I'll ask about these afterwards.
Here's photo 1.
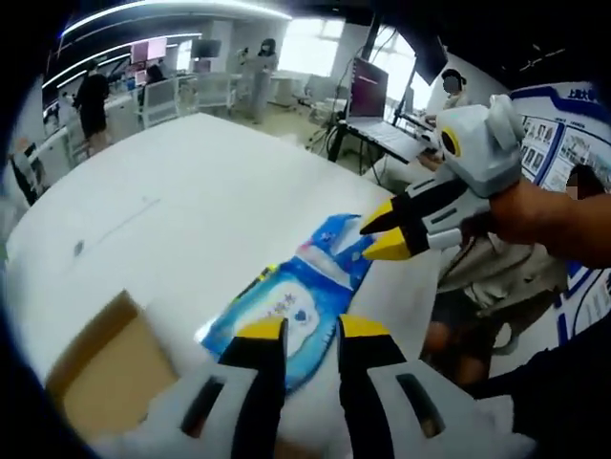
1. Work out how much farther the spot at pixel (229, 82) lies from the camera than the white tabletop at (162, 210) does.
166.0 centimetres
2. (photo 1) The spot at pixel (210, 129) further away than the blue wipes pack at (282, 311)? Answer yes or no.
Yes
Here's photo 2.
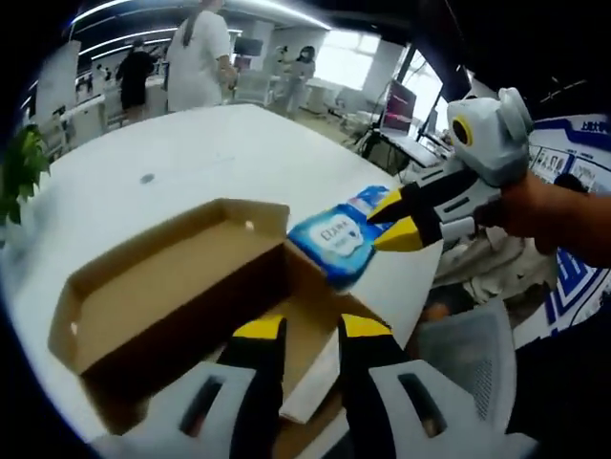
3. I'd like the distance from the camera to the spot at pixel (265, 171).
48.9 centimetres
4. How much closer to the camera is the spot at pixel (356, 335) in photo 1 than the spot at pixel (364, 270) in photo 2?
25.7 centimetres
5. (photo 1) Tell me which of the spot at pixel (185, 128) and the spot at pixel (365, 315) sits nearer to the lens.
The spot at pixel (365, 315)
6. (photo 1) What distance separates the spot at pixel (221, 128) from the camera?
66.9 centimetres
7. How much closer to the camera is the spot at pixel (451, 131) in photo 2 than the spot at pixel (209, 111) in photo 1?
196.1 centimetres
